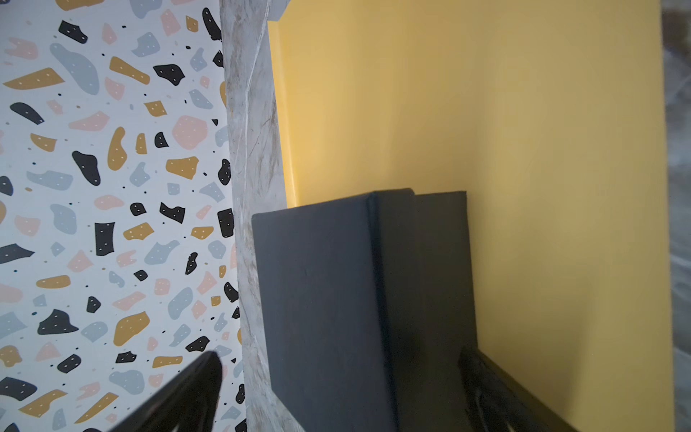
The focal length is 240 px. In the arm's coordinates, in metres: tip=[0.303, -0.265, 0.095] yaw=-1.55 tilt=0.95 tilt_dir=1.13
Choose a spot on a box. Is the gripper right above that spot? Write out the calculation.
Box: pixel (317, 298)
Where the gripper would land: (350, 356)
Gap right in the image ≈ -0.023 m
Gap up in the image ≈ 0.015 m
Image right, in the arm's axes = (cos(yaw), sin(yaw)) = (cos(-1.55), sin(-1.55)) = (0.021, -1.000)
Image up, in the arm's axes = (-sin(yaw), cos(yaw)) = (1.000, 0.021)
Move = gap right × image right + gap up × image up = -0.023 × (0.021, -1.000) + 0.015 × (1.000, 0.021) = (0.015, 0.023) m
New position = tip + move = (0.303, -0.265) + (0.015, 0.023) = (0.318, -0.242) m
Distance to move = √(0.015² + 0.023²) = 0.027 m
Lined up (within 0.02 m)? 0.027 ≥ 0.02, so no
